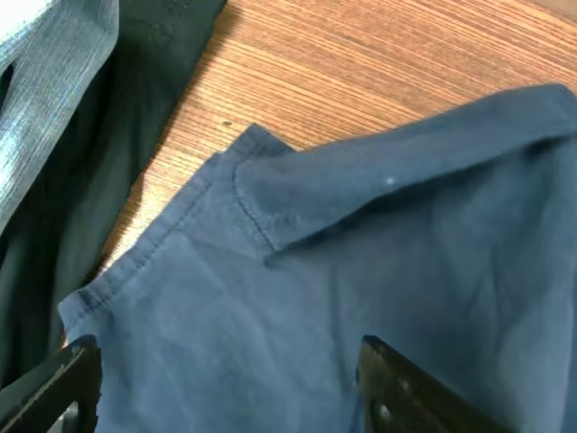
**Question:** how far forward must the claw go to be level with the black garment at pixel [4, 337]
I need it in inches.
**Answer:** Roughly 2.2 in ahead of the tips.

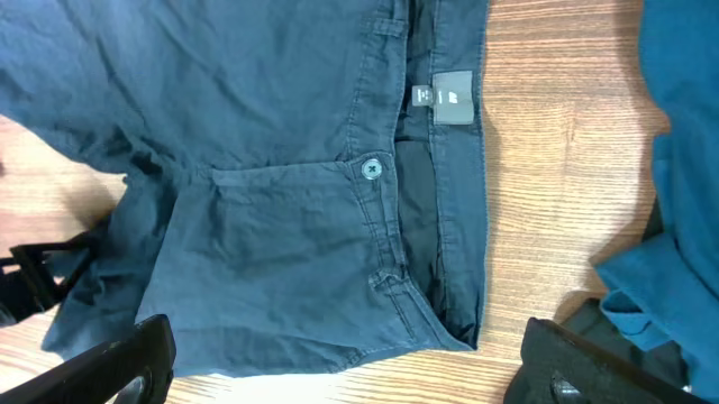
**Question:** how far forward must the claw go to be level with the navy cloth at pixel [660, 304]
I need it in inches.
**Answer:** Roughly 5.0 in ahead of the tips.

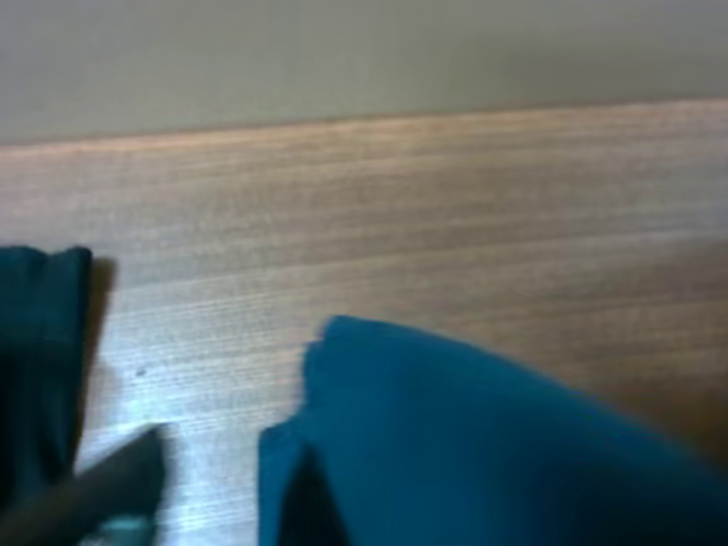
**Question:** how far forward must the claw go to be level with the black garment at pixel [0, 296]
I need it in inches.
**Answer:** Roughly 5.9 in ahead of the tips.

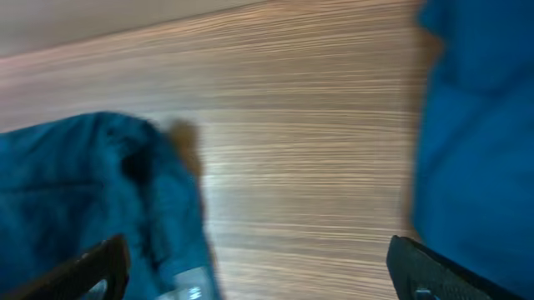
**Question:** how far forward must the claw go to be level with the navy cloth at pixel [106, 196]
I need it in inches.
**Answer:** Roughly 6.2 in ahead of the tips.

